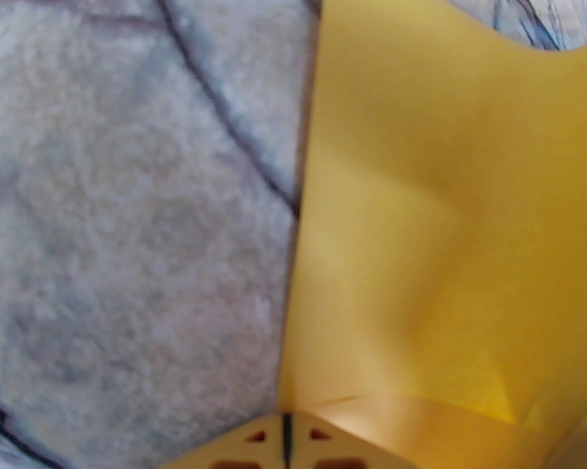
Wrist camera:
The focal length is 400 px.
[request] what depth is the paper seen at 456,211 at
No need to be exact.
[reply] 90 millimetres
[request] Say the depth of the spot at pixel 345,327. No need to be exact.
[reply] 87 millimetres
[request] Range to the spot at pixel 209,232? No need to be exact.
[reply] 69 millimetres
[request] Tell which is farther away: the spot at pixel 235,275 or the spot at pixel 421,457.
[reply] The spot at pixel 421,457
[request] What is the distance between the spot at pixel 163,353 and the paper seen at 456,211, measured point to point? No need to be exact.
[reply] 73 millimetres
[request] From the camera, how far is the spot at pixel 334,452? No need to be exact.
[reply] 69 millimetres
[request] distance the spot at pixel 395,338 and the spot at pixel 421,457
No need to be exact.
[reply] 51 millimetres
